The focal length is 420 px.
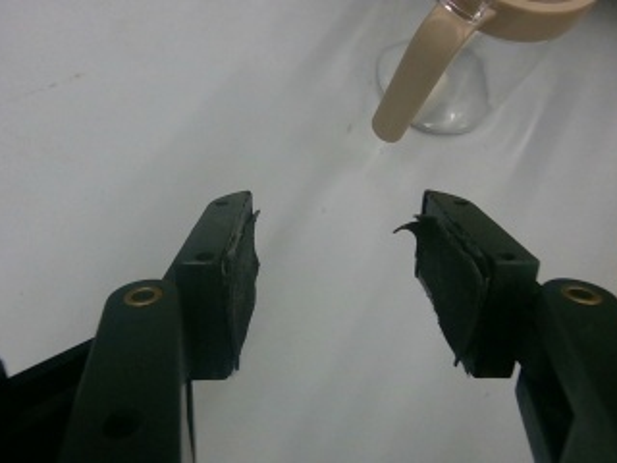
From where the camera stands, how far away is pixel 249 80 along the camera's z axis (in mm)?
247

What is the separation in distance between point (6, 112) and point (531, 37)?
257mm

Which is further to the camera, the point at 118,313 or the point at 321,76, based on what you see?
the point at 321,76

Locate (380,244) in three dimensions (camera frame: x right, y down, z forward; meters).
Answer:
(0.038, 0.007, 0.223)

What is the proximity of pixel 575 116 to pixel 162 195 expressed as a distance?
0.855ft

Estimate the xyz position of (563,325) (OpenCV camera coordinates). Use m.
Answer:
(0.040, 0.015, 0.065)

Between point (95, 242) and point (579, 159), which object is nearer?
point (95, 242)

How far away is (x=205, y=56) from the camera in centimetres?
24.9

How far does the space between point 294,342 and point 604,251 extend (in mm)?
185

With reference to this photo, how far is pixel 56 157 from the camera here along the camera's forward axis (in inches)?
8.54

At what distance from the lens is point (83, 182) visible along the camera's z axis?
0.214 metres

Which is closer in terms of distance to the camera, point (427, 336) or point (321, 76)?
point (427, 336)

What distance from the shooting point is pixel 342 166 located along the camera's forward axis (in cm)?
23.6

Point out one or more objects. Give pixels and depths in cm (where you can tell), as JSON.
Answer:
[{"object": "beige strap", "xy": [411, 78], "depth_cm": 17.6}, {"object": "jar", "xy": [450, 97]}]

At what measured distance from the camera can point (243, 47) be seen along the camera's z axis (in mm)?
255

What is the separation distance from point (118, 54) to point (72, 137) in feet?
0.193

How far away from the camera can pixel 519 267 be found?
74 mm

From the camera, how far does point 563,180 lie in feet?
0.824
